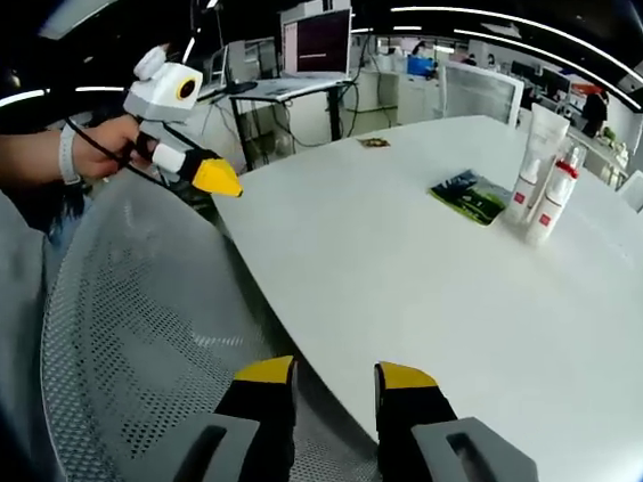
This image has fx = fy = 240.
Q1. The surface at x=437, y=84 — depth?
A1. about 1.908 metres

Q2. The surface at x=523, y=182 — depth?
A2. about 0.231 metres

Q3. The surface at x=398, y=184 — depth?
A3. about 0.375 metres

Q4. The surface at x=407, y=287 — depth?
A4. about 0.230 metres

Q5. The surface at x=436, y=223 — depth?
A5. about 0.295 metres

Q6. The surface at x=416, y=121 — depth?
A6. about 2.441 metres

